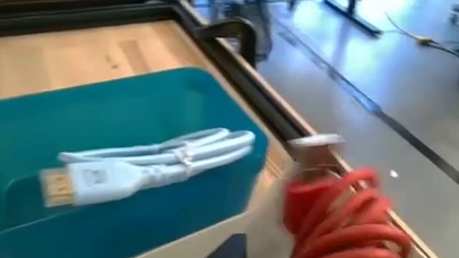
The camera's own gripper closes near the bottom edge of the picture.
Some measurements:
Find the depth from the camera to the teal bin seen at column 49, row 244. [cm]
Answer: 20.0
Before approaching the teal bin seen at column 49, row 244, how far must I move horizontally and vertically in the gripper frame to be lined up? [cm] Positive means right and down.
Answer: -12.3, 4.5
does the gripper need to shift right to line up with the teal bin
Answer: No.
